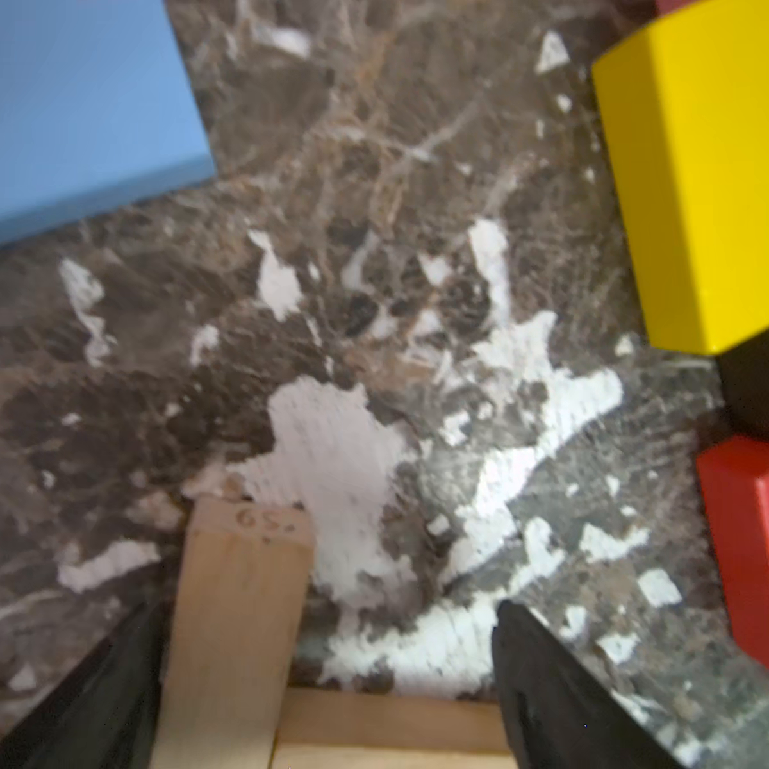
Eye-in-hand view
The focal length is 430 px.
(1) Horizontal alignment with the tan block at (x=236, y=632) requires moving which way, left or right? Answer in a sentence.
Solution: The lateral correction needed for the tan block at (x=236, y=632) is to the left.
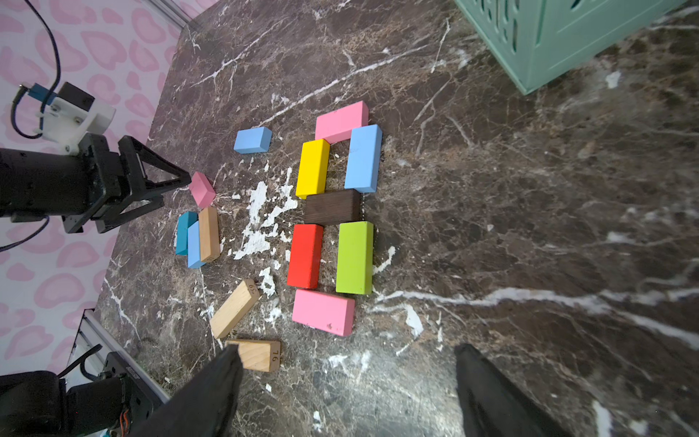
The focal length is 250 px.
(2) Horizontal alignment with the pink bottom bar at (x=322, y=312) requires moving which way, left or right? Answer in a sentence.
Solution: The lateral correction needed for the pink bottom bar at (x=322, y=312) is to the left.
